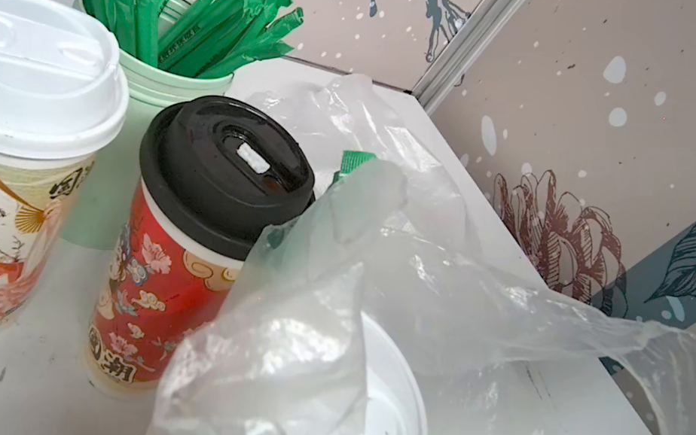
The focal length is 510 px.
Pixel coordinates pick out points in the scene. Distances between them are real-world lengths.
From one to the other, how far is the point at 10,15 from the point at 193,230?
0.382ft

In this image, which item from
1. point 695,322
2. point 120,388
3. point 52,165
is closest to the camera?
point 52,165

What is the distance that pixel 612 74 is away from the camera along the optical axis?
0.755m

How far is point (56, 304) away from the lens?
1.037ft

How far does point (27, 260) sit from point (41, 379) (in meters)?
0.084

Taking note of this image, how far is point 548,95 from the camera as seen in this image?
0.821m

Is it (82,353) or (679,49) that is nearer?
(82,353)

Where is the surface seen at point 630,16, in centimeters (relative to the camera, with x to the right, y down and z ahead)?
(37.0, -25.6, 73.9)

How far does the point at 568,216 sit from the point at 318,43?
44.2 centimetres

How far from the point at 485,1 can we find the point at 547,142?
0.827ft

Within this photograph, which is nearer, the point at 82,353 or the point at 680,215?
the point at 82,353

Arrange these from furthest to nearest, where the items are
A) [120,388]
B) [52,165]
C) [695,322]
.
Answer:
[695,322] → [120,388] → [52,165]

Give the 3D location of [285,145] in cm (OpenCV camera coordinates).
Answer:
(-3.3, -3.4, 25.2)

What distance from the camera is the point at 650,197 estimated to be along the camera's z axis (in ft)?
2.360

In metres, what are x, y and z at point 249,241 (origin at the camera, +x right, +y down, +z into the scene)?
(-0.042, 0.009, 0.209)

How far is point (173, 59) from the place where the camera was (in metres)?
0.331

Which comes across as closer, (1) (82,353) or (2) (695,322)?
(1) (82,353)

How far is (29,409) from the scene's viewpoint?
27.1 cm

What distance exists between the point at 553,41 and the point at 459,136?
204 millimetres

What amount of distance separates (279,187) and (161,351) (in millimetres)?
111

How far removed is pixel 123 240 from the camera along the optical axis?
24.3cm

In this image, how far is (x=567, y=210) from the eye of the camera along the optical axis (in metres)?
0.799

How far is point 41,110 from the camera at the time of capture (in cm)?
17.7
